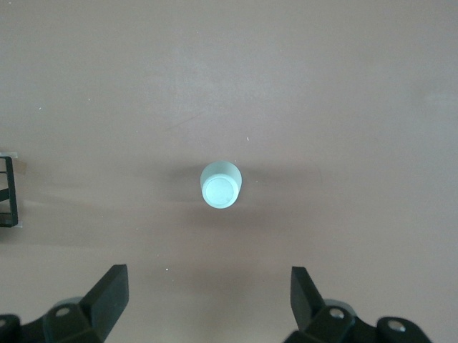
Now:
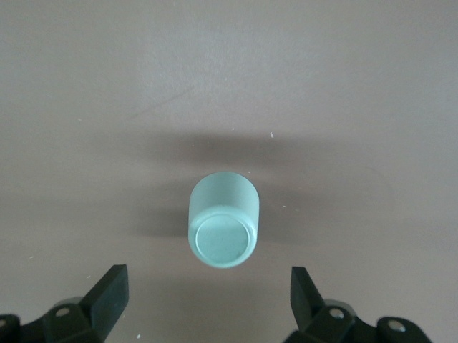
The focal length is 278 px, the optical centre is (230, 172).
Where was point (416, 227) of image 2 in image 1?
[338, 193]
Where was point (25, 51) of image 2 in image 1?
[108, 93]
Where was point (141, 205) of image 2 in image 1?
[171, 182]
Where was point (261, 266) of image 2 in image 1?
[244, 220]
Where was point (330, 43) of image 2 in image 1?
[278, 87]
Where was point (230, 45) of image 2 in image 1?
[223, 89]
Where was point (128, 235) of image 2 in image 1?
[162, 201]
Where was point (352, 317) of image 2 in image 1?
on the gripper
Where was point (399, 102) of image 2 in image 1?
[320, 119]
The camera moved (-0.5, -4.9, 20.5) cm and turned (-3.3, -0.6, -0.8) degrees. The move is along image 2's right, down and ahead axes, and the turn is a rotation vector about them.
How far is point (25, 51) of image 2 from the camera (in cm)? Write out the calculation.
In image 1: (108, 93)
Lens distortion: small
Without the rotation = (108, 93) rotated by (3.3, 0.6, 0.8) degrees = (110, 74)
Disparity in x = 110 − 25 = 85 px
Pixels from centre = 110 − 230 = -120 px
Depth = (focal length × move right − pixels from centre × move ahead) ÷ disparity = (278 × (-0.5) − (-120) × 20.5) ÷ 85 = (-139 − (-2460)) ÷ 85 = 2321 ÷ 85 = 27.3 cm
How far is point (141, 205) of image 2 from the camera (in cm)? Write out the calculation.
In image 1: (171, 182)
Lens distortion: small
Without the rotation = (171, 182) rotated by (3.3, 0.6, 0.8) degrees = (174, 165)
Disparity in y = 165 − 205 = -40 px
Pixels from centre = 165 − 172 = -7 px
Depth = (focal length × move down − pixels from centre × move ahead) ÷ disparity = (278 × (-4.9) − (-7) × 20.5) ÷ (-40) = (-1362.2 − (-143.5)) ÷ (-40) = -1218.7 ÷ (-40) = 30.5 cm
